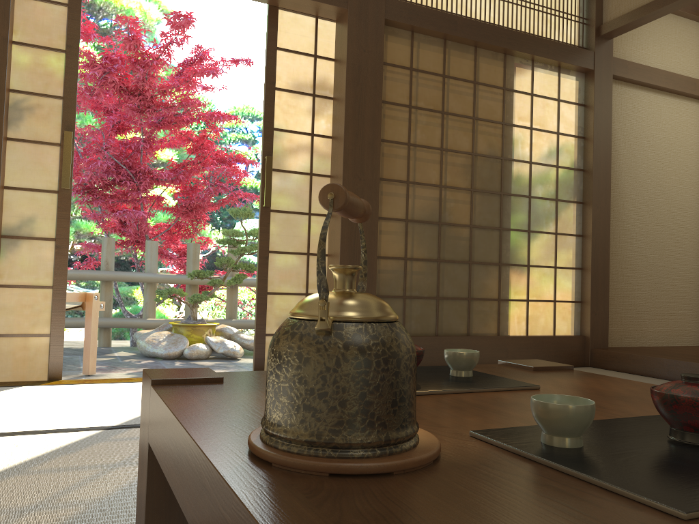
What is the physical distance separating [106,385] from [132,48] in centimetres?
353

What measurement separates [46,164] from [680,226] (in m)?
4.72

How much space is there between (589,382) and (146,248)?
5215 millimetres

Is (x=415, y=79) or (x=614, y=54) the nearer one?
(x=415, y=79)

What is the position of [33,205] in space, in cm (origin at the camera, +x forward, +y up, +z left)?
(313, 29, 163)

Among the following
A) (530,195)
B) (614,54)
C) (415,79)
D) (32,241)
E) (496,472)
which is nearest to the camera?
(496,472)

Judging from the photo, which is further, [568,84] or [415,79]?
[568,84]

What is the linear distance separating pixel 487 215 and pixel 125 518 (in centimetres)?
335

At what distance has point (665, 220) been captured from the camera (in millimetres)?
4956

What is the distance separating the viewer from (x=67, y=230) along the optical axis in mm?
3183

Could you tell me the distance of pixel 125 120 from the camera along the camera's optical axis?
21.1 feet

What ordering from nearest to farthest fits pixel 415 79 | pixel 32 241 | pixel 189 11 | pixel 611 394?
pixel 611 394 → pixel 32 241 → pixel 415 79 → pixel 189 11

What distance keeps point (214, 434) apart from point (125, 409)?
6.23 feet

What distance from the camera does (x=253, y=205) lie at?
9.93 metres

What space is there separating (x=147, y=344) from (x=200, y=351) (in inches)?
18.0

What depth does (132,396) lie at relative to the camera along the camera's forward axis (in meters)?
2.72

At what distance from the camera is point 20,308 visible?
3093 millimetres

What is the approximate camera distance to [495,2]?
428cm

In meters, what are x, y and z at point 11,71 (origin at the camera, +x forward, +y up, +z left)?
(3.10, 0.97, 1.73)

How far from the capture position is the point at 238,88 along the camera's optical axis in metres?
9.91

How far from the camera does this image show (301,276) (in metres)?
3.74

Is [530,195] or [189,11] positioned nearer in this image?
[530,195]

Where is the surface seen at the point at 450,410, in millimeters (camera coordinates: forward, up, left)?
(934, -229, -155)
